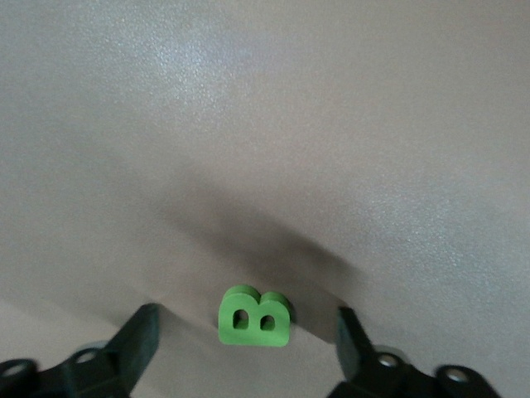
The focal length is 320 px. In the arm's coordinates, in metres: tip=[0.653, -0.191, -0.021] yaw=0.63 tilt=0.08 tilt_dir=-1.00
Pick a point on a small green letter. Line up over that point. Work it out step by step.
Small green letter: at (252, 319)
Spot straight below the gripper: (247, 324)
Offset right in the picture ≈ 0.005 m
Offset up in the picture ≈ 0.015 m
Picture right, in the arm's axes = (cos(yaw), sin(yaw)) = (cos(0.63), sin(0.63)) = (0.808, 0.589)
Picture up, in the arm's axes = (-sin(yaw), cos(yaw)) = (-0.589, 0.808)
Move = offset right × picture right + offset up × picture up = 0.005 × (0.808, 0.589) + 0.015 × (-0.589, 0.808) = (-0.005, 0.015) m
New position = tip + move = (0.653, -0.191) + (-0.005, 0.015) = (0.648, -0.176) m
Distance to move = √((-0.005)² + 0.015²) = 0.016 m
Lined up already (within 0.02 m)? 0.016 < 0.02, so yes
